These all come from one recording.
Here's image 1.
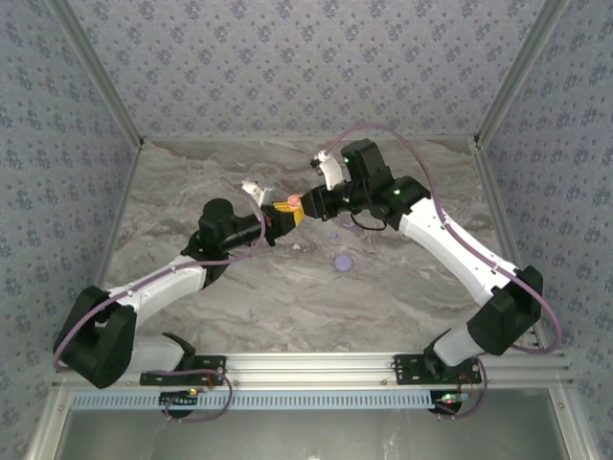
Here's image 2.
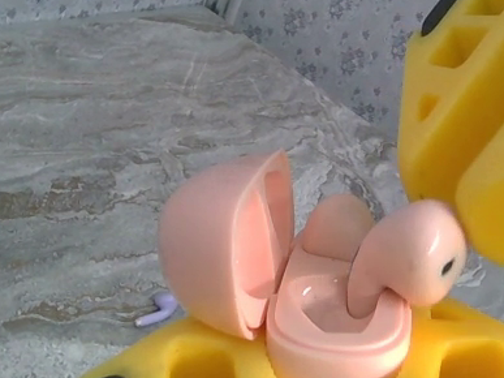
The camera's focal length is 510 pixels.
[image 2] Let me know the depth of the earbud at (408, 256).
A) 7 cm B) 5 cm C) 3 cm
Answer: A) 7 cm
